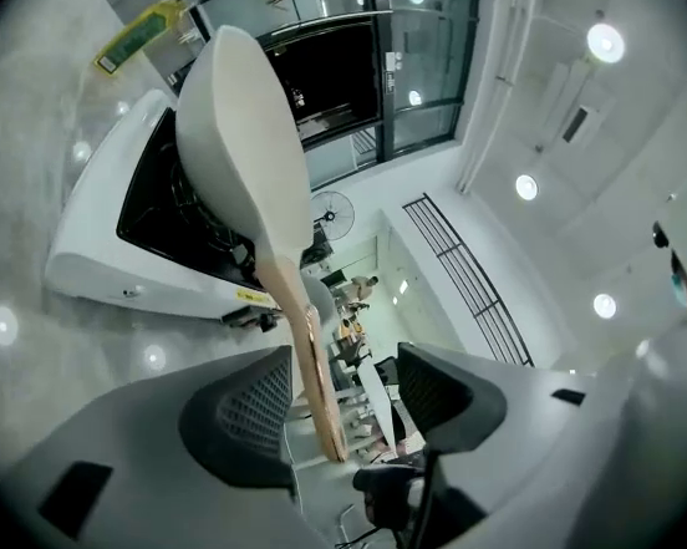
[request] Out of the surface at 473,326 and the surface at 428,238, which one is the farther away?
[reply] the surface at 428,238
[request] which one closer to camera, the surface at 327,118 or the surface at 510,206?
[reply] the surface at 327,118
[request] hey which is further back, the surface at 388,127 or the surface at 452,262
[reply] the surface at 452,262
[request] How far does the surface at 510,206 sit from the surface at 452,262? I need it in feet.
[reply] 6.2ft
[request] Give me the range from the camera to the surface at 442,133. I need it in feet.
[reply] 10.5ft
